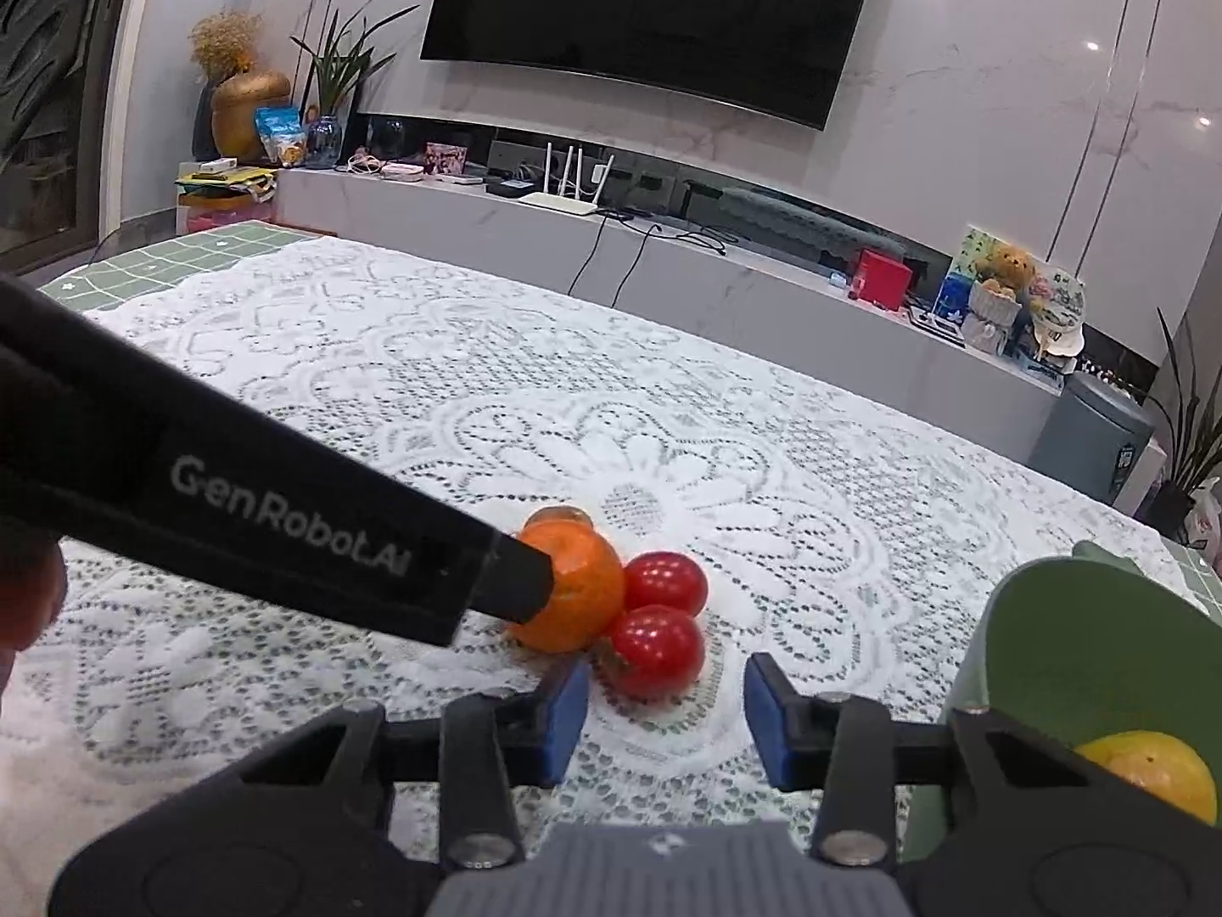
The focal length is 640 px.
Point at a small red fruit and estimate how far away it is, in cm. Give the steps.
Pixel: (653, 655)
Edges: (643, 606), (661, 696)
Span in pixels = sqrt((661 - 643)**2 + (696 - 606)**2) = 92 px
Physical span ~ 2.9 cm
Depth = focal length * physical span / span in pixels = 640 * 2.9 / 92 = 20.2 cm
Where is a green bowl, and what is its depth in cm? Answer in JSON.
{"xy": [1086, 650], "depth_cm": 19.4}
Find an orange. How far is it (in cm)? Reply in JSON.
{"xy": [586, 593], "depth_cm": 19.2}
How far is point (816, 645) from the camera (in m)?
0.245
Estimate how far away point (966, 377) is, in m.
1.417
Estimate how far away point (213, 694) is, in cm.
15.1
